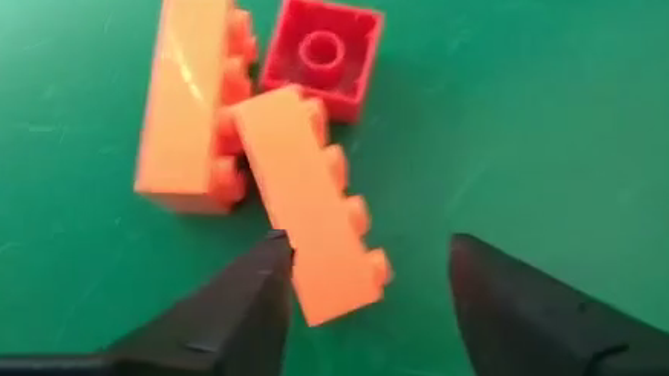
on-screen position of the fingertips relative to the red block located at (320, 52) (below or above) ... Below
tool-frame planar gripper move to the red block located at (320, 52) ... Left by 1 cm and up by 3 cm
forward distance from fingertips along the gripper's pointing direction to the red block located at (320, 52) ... 7 cm
